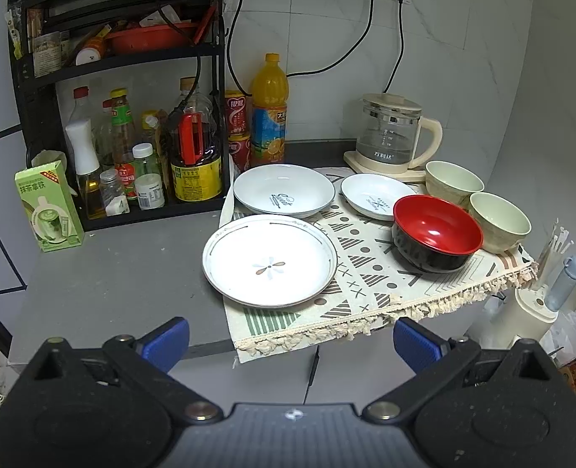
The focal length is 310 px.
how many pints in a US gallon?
8 pints
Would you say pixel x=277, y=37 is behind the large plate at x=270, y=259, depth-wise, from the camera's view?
Yes.
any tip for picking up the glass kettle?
Grip it by the handle, keep it upright
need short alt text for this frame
Plates and bowls on a kitchen counter
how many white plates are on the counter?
There are three white plates.
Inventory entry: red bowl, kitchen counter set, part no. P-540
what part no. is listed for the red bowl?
P-540
